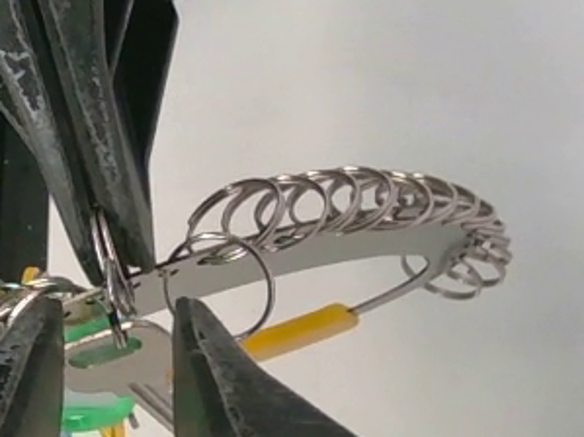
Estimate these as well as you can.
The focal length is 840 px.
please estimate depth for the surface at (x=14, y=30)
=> 150 mm
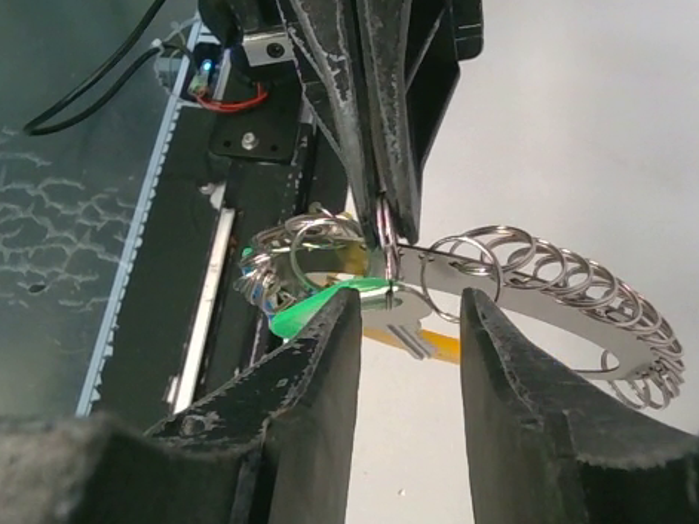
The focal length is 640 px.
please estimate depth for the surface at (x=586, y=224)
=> 509 mm
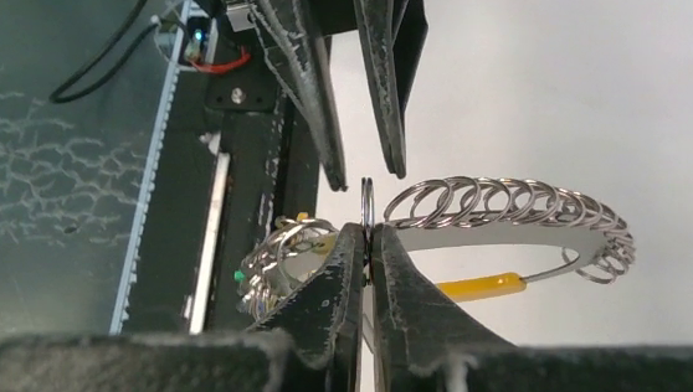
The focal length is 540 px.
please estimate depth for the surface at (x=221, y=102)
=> 543 mm
